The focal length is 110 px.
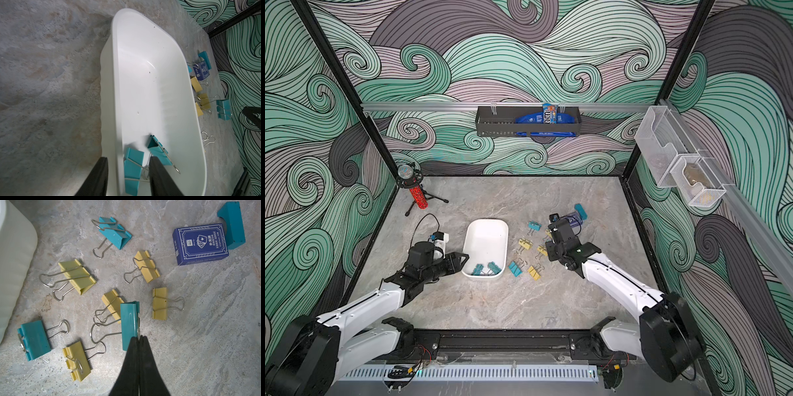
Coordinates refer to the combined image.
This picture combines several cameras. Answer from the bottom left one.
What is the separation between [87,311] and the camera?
192mm

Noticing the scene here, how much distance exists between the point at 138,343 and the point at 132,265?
15.0cm

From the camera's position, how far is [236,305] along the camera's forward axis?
20.1cm

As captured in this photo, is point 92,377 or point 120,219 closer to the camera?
point 92,377

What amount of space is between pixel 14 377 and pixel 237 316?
1.283 ft

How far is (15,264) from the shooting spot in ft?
0.537

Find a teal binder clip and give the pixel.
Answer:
[128,322]

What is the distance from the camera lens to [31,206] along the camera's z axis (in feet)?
0.709

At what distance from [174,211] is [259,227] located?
193 millimetres

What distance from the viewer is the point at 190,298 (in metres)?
0.200

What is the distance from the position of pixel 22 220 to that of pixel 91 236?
0.303ft

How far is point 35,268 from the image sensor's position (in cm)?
19.8

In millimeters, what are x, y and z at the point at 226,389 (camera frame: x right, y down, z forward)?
(167, 147, 181)

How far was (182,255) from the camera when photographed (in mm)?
187

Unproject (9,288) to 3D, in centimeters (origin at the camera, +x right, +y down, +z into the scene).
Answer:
(-17.2, -1.2, 16.9)

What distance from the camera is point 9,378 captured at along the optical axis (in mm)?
181

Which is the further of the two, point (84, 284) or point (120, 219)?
point (120, 219)
